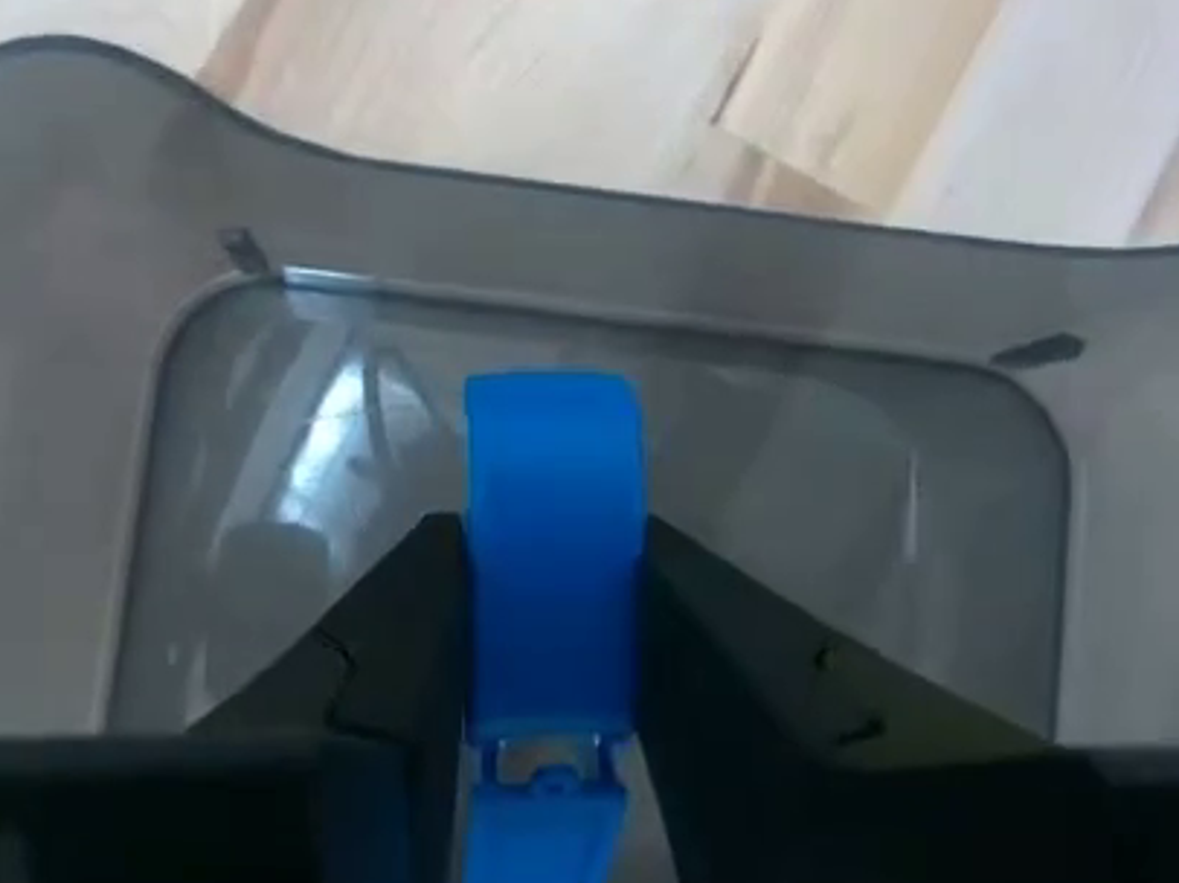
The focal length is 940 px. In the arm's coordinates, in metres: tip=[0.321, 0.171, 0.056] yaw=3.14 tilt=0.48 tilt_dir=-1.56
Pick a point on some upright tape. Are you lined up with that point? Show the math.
Upright tape: at (553, 556)
Spot straight below the gripper: (554, 553)
Offset right in the image: about -0.001 m
Offset up in the image: about 0.000 m
Image right, in the arm's axes = (cos(yaw), sin(yaw)) = (cos(3.14), sin(3.14)) = (-1.000, 0.002)
Image up, in the arm's axes = (-sin(yaw), cos(yaw)) = (-0.002, -1.000)
Move = offset right * image right + offset up * image up = -0.001 * (-1.000, 0.002) + 0.000 * (-0.002, -1.000) = (0.001, 0.000) m
New position = tip + move = (0.321, 0.171) + (0.001, 0.000) = (0.322, 0.171) m
Distance to move = sqrt(0.001^2 + 0.000^2) = 0.001 m
Lined up (within 0.02 m)? 0.001 < 0.02, so yes
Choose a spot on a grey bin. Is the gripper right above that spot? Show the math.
Grey bin: at (13, 294)
Spot straight below the gripper: (554, 553)
Offset right in the image: about -0.066 m
Offset up in the image: about 0.032 m
Image right, in the arm's axes = (cos(yaw), sin(yaw)) = (cos(3.14), sin(3.14)) = (-1.000, 0.002)
Image up, in the arm's axes = (-sin(yaw), cos(yaw)) = (-0.002, -1.000)
Move = offset right * image right + offset up * image up = -0.066 * (-1.000, 0.002) + 0.032 * (-0.002, -1.000) = (0.066, -0.032) m
New position = tip + move = (0.321, 0.171) + (0.066, -0.032) = (0.387, 0.139) m
Distance to move = sqrt(0.066^2 + (-0.032)^2) = 0.073 m
Lined up (within 0.02 m)? 0.073 >= 0.02, so no
